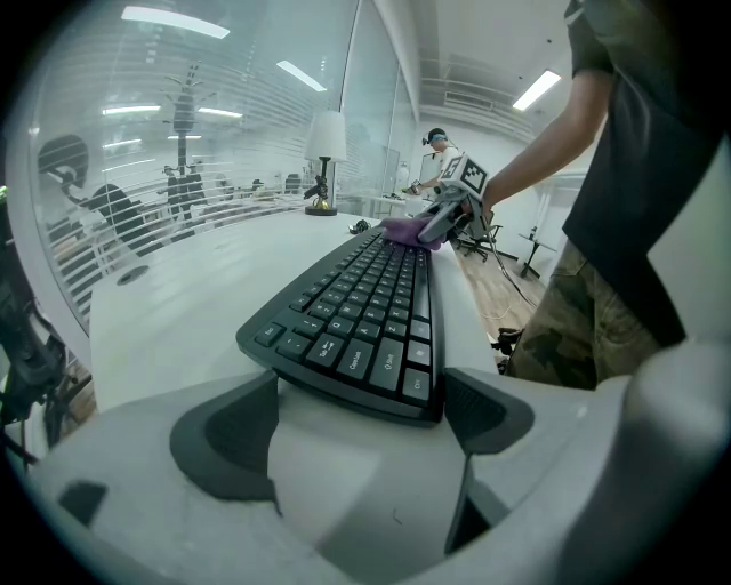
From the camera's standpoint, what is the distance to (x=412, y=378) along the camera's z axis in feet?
0.306

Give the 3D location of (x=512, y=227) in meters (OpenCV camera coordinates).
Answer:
(3.278, -1.410, 3.052)

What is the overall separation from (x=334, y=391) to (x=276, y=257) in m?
0.241

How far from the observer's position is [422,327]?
13.2 cm

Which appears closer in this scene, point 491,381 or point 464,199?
point 491,381

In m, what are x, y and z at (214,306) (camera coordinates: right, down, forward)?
(-0.155, 0.016, 0.145)

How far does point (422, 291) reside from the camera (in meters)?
0.180

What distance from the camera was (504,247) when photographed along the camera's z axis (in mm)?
3339

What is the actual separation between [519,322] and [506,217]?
293.9 centimetres

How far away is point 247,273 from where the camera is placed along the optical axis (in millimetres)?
206

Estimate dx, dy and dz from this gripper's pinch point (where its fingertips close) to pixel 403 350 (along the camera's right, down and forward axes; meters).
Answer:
(0.018, -0.013, 0.003)

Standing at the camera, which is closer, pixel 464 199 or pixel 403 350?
pixel 403 350

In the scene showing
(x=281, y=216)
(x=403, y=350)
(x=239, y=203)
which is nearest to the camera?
(x=403, y=350)

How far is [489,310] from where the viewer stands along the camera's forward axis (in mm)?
1563

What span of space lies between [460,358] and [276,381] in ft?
0.461

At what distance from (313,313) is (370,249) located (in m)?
0.162

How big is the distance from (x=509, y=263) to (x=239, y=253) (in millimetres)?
4630

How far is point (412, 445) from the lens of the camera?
0.254ft

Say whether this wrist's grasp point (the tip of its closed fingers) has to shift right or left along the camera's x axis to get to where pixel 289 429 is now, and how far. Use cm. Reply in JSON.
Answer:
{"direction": "left", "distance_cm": 5.0}

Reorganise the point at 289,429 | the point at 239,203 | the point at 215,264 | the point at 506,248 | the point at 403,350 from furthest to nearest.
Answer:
1. the point at 506,248
2. the point at 239,203
3. the point at 215,264
4. the point at 403,350
5. the point at 289,429

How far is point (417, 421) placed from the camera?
0.075 meters

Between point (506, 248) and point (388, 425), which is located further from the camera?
point (506, 248)

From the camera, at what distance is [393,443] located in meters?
0.078

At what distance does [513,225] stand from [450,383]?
463.1 centimetres

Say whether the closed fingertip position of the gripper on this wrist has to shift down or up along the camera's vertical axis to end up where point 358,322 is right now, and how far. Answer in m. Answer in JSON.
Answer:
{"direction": "up", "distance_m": 0.030}

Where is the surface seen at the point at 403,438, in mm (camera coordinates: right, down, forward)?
(22, 85, 81)

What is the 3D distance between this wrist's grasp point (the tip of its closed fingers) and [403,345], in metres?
0.025
